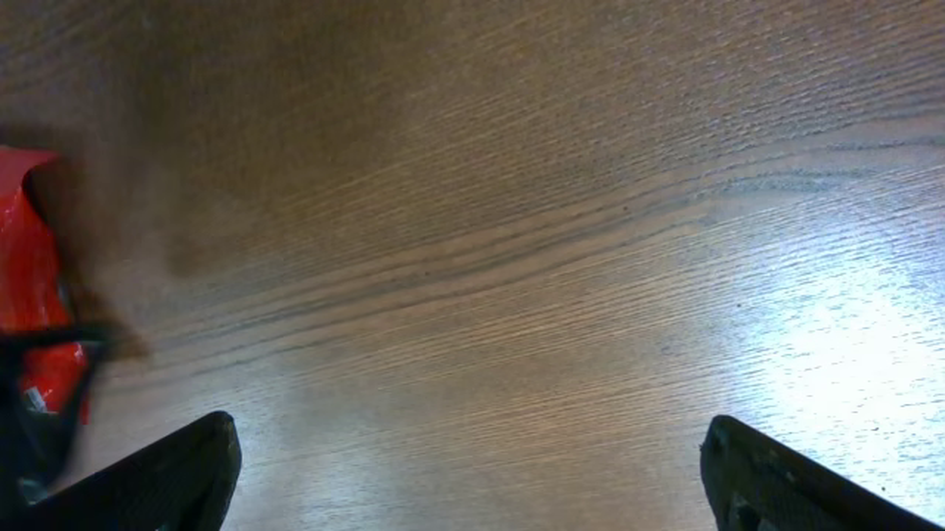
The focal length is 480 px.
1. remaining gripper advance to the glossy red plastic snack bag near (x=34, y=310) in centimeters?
15.1
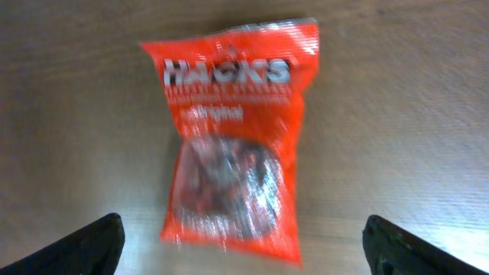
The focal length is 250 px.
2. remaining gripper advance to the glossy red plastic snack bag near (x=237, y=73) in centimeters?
9.2
